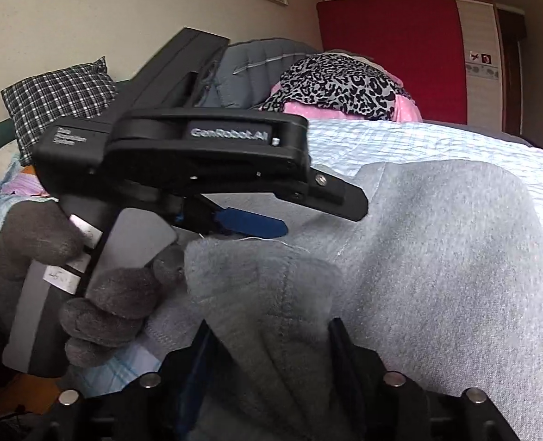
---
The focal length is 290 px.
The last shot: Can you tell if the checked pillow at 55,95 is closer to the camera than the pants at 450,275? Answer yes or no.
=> No
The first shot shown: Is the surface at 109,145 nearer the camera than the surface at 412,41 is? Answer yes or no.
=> Yes
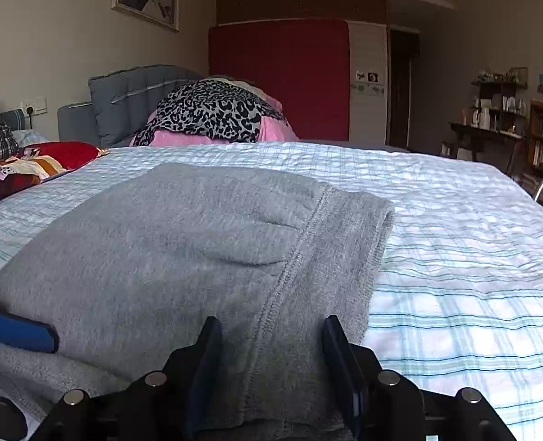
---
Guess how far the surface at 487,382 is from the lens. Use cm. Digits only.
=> 9.7
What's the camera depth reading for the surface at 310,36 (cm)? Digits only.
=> 308.0
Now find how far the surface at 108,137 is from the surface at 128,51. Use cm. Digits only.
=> 92.3
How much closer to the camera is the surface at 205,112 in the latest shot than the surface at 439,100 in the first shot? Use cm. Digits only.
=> 161.1
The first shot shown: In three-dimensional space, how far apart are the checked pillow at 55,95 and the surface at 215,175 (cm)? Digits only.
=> 94.4
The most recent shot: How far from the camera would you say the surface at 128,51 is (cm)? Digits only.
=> 171.2
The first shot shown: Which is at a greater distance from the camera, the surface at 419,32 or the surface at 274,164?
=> surface at 419,32
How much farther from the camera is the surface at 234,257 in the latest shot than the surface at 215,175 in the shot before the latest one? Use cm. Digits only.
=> 2.3
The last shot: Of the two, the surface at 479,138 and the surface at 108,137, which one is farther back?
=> surface at 479,138
